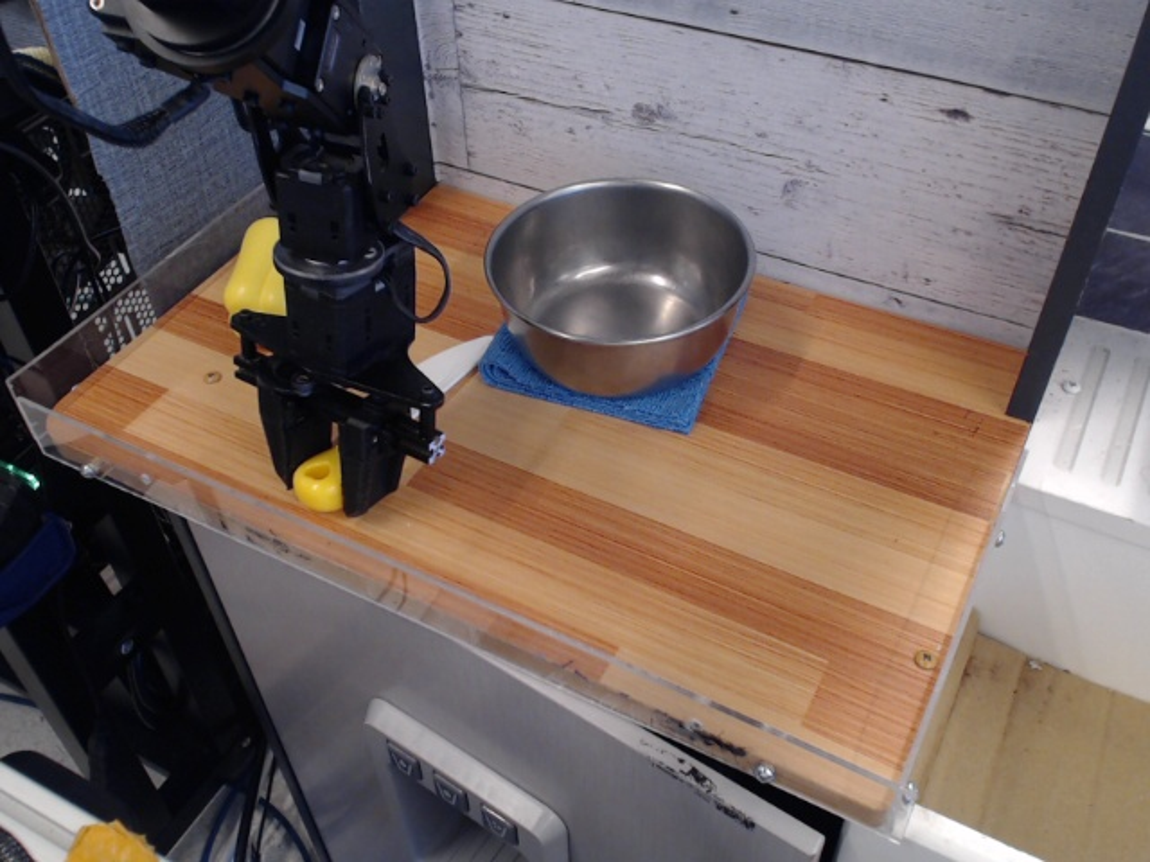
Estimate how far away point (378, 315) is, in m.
0.422
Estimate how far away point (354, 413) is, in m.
0.430
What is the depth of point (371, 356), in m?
0.428
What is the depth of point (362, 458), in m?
0.426
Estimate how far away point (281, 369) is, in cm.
44.2
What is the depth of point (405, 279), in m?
0.428
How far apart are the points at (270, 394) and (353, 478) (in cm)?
4.8
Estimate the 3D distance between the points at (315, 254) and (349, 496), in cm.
10.4
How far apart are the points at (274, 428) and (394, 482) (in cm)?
5.4
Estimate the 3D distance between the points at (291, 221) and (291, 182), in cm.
1.5
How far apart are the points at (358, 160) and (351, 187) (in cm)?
1.6
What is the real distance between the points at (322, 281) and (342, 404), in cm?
6.2
